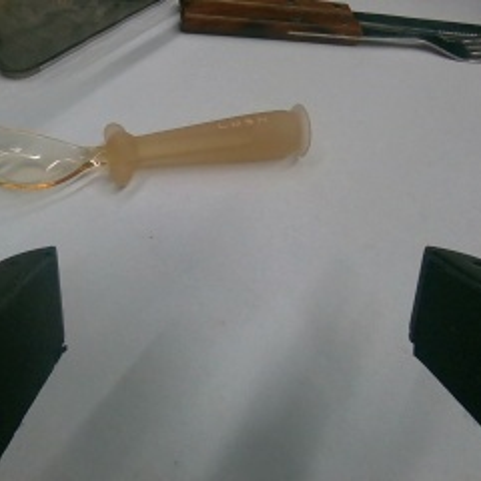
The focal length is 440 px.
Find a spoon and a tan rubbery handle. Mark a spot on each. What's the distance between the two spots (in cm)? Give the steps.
Spoon: at (17, 159), depth ~ 17.1 cm
Tan rubbery handle: at (267, 135), depth ~ 17.3 cm
Difference across the image ~ 10.0 cm
Depth difference = 17.3 - 17.1 = 0.2 cm
Total distance = sqrt(difference across the image**2 + depth difference**2) = sqrt(10.0**2 + 0.2**2) = 10.0 cm
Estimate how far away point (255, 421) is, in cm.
12.0
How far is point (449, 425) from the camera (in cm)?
12.4
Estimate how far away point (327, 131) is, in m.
0.198
